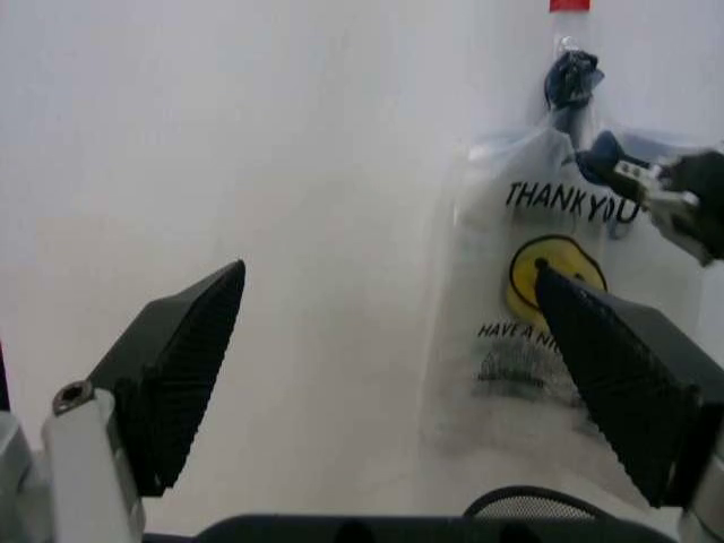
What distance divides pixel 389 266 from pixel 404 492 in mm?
279

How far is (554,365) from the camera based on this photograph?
506 millimetres

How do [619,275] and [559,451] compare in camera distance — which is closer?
[619,275]

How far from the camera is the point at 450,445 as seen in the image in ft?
1.846

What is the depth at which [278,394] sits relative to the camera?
0.553m

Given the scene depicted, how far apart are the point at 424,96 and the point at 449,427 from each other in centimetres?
35.6

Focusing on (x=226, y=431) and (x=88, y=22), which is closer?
(x=88, y=22)

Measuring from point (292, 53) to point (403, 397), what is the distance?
39.1 cm

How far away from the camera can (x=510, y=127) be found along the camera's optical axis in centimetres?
48.5

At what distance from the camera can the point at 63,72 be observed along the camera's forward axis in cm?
46.7

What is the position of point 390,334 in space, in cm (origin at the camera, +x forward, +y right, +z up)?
(53.7, 4.7, -6.5)

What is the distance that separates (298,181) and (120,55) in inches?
9.88

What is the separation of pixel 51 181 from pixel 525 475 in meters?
0.758

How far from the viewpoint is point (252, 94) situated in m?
0.476

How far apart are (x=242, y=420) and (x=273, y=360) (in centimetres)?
9.0

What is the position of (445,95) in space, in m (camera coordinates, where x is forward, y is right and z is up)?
(0.478, 0.113, 0.174)

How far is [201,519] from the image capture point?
0.594 m

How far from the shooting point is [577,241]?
46.5 cm

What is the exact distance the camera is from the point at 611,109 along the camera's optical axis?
48.2 cm

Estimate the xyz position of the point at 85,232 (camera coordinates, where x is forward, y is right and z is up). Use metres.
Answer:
(0.505, -0.377, 0.044)
